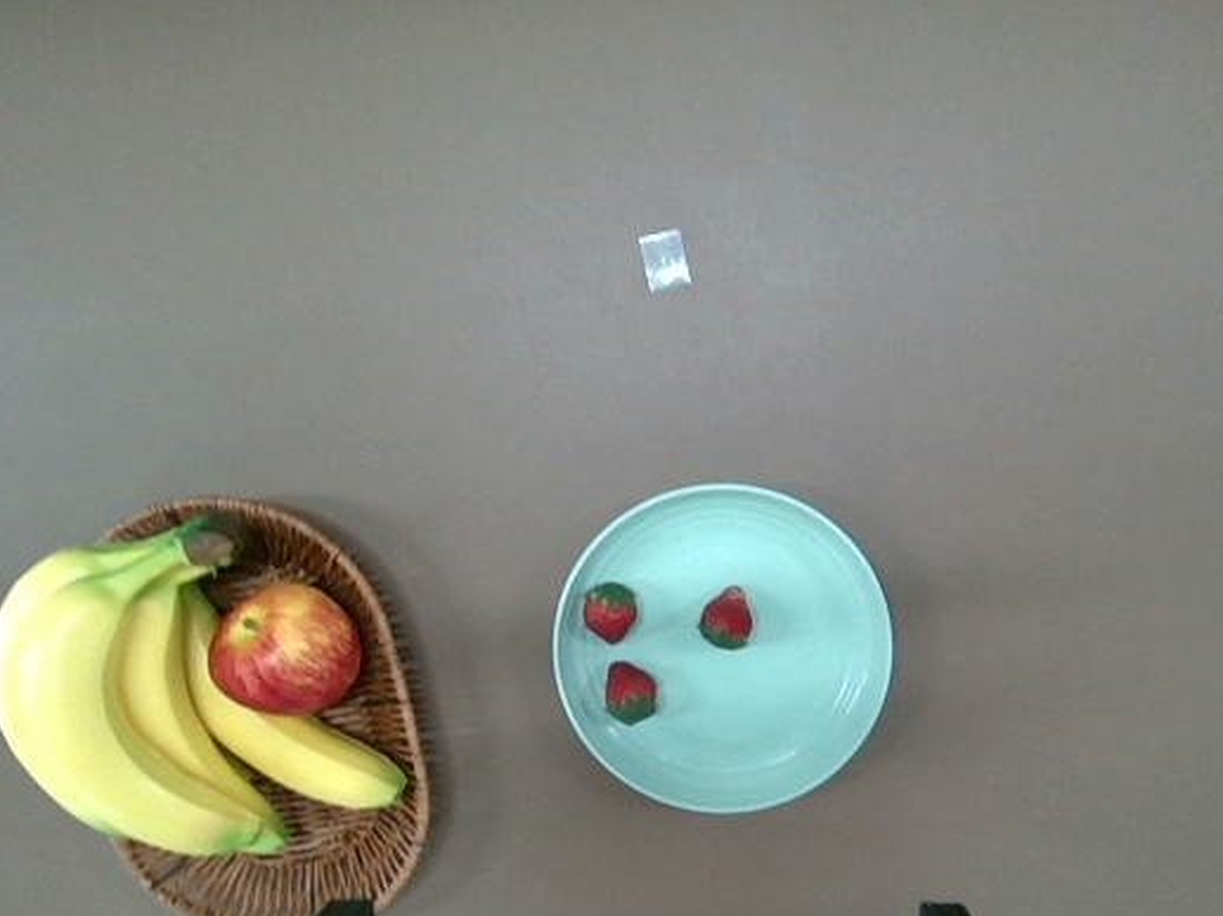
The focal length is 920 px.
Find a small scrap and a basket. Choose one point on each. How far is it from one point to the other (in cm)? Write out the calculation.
Small scrap: pixel (665, 259), depth ≈ 52.0 cm
Basket: pixel (325, 879), depth ≈ 57.8 cm
Gap across the image ≈ 43.2 cm
Depth gap = 57.8 - 52.0 = 5.8 cm
Straight-line distance = √(gap across the image² + depth gap²) = √(43.2² + 5.8²) = 43.6 cm
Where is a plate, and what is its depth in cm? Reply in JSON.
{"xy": [796, 685], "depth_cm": 55.9}
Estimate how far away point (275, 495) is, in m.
0.552
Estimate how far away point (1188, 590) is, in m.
0.546
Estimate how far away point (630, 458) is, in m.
0.543
